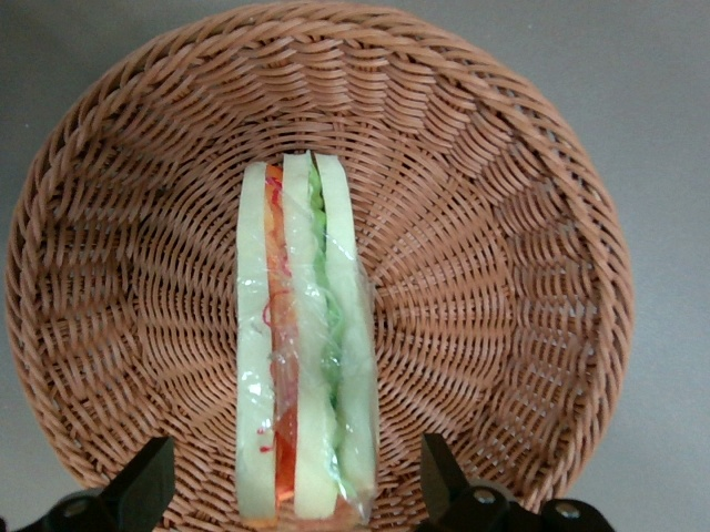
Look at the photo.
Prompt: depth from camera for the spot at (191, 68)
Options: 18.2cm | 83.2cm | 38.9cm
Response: 18.2cm

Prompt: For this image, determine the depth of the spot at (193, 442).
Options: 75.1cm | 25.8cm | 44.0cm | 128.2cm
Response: 25.8cm

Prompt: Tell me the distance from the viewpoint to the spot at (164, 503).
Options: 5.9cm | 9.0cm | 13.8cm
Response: 13.8cm

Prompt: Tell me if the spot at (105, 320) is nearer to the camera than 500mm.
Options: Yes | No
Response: Yes

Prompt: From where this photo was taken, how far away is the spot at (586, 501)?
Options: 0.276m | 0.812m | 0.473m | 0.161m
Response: 0.276m

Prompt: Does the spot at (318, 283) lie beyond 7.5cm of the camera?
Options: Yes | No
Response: Yes

